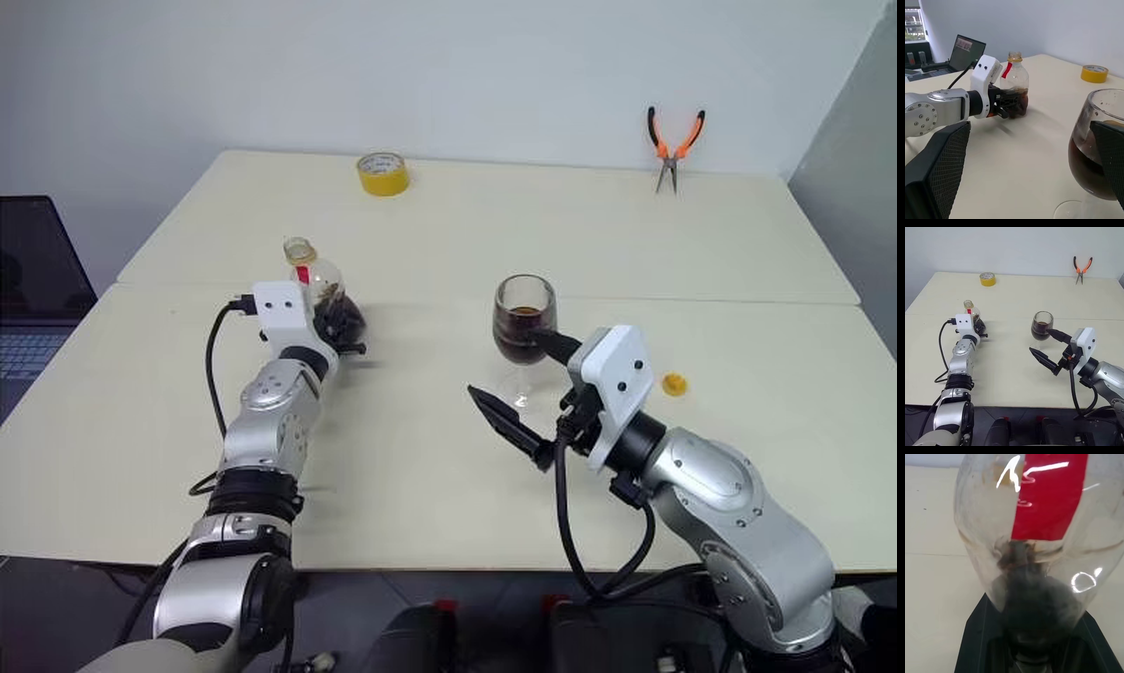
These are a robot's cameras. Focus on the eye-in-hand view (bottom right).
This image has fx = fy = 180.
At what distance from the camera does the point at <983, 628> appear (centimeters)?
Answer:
Roughly 6 cm from the viewpoint.
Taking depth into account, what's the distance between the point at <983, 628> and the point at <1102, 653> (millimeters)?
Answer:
Close to 41 mm.
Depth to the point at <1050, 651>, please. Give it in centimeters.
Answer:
Close to 7 cm.
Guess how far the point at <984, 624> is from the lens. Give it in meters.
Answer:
About 0.06 m.
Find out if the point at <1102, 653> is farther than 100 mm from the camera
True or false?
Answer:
false
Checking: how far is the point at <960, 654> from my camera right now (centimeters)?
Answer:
Close to 6 cm.
